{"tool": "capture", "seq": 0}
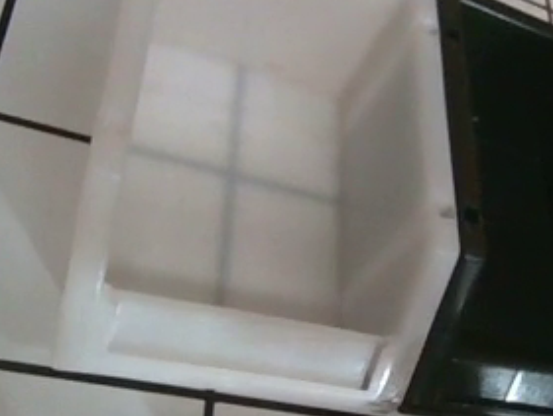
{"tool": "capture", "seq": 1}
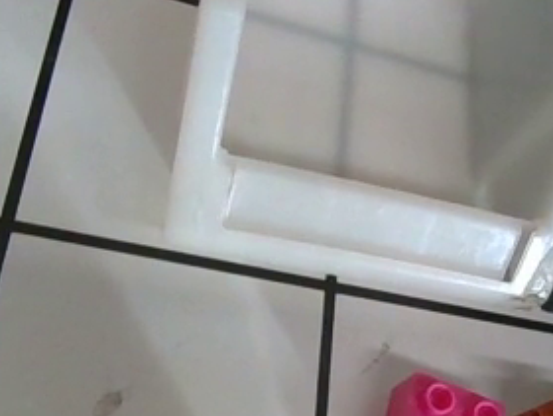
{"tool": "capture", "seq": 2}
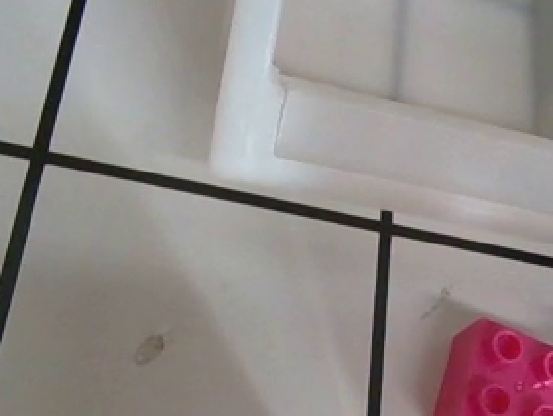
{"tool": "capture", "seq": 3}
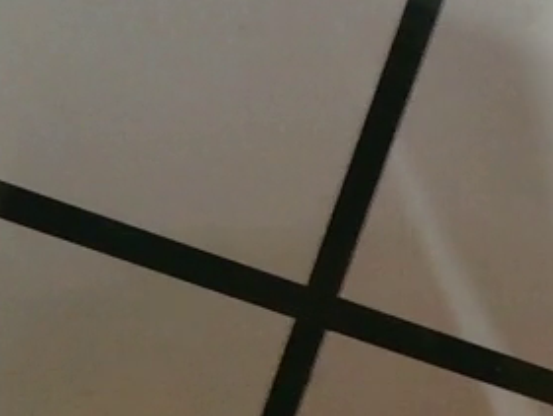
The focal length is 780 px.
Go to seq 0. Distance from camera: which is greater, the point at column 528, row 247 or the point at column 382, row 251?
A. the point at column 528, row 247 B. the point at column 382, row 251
A.
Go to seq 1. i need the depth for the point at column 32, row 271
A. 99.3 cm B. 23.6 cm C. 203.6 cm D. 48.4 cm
B.
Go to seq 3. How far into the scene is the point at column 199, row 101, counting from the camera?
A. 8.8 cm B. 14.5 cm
A.
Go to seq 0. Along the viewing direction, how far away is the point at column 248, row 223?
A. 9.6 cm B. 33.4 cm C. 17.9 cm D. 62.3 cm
B.
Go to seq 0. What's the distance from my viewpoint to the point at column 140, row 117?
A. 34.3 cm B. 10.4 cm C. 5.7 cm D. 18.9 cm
A.
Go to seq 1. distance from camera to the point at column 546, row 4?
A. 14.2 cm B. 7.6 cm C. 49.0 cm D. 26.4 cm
D.
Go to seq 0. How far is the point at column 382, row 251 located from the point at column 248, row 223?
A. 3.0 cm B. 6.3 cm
B.
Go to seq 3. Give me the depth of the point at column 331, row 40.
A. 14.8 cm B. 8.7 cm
B.
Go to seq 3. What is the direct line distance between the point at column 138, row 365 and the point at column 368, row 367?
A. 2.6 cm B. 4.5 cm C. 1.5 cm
A.
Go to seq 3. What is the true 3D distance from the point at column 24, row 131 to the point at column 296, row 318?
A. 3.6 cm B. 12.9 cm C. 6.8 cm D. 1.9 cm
A.
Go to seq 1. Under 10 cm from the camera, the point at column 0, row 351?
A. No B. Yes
A.
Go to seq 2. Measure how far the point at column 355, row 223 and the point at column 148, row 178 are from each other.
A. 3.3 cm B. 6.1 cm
B.
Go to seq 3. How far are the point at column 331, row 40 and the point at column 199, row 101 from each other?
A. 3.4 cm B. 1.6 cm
B.
